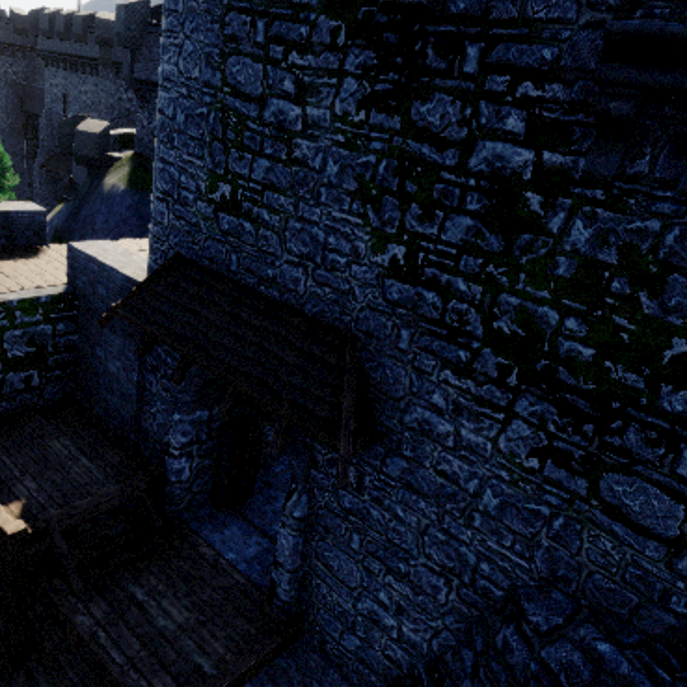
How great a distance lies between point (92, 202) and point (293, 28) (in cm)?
2331

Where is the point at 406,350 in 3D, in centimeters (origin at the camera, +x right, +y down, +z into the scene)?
(84, 10, 823)

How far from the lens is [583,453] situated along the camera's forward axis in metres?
7.03

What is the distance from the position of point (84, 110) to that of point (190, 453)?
1687 inches

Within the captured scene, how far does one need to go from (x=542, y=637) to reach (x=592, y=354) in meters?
3.52

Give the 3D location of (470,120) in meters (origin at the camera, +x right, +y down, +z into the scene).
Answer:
(1.46, -2.62, 7.05)

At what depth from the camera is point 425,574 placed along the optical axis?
8.81 meters

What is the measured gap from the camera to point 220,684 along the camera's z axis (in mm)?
9299

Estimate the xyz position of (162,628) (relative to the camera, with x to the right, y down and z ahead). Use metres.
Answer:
(-3.09, 4.83, 10.01)

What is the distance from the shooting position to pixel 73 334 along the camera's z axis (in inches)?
539

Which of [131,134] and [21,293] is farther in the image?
[131,134]

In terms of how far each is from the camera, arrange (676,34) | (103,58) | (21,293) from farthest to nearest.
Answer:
(103,58), (21,293), (676,34)

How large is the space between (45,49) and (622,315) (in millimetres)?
53596

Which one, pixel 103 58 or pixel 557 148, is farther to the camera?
pixel 103 58

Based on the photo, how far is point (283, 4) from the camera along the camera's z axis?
8.34 meters

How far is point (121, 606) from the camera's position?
10233 millimetres

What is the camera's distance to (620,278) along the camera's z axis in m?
6.42

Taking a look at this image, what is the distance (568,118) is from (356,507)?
6.15 meters

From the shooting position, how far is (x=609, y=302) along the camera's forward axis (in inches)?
257

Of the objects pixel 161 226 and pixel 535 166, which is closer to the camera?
pixel 535 166

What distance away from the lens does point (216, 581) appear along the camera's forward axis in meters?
11.2

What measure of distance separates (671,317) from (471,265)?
7.20 ft

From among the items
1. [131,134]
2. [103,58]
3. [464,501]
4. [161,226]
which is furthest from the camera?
[103,58]
